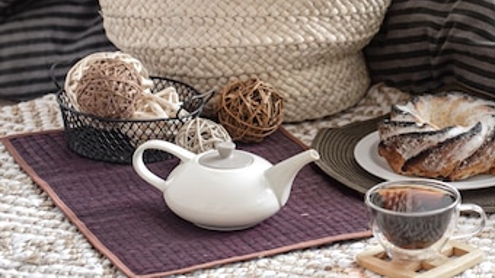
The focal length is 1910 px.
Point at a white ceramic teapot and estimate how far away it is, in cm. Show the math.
Pixel: (223, 184)
Endpoints: (140, 176), (290, 188)
Size in the image = √((290 - 140)² + (188 - 176)²) = 150 px
Physical size ≈ 18.1 cm
Distance from the camera = focal length × physical size / size in the image = 1910 × 18.1 / 150 = 230.5 cm
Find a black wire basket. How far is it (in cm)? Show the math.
Pixel: (127, 130)
Endpoints: (66, 139), (201, 111)
Size in the image = √((201 - 66)² + (139 - 111)²) = 138 px
Physical size ≈ 18.1 cm
Distance from the camera = focal length × physical size / size in the image = 1910 × 18.1 / 138 = 250.5 cm
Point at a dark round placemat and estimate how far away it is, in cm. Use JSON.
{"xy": [494, 200], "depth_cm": 244.1}
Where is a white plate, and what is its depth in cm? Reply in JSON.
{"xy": [468, 184], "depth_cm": 244.6}
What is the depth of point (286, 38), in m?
2.62
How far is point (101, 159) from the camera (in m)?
2.51
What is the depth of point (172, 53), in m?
2.62
